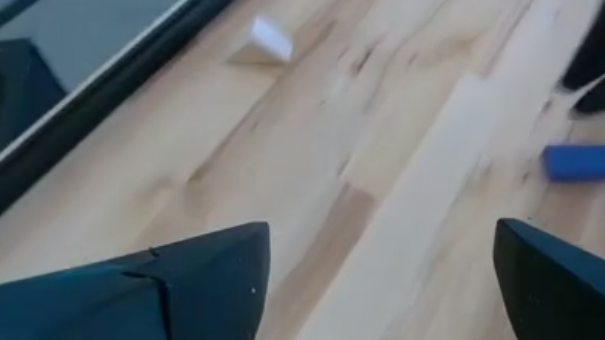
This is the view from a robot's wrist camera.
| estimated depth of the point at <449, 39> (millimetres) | 444 |
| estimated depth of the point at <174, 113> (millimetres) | 412 |
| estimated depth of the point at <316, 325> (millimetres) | 315 |
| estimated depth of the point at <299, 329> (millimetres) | 314 |
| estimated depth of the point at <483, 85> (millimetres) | 413 |
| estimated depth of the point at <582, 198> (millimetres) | 351 |
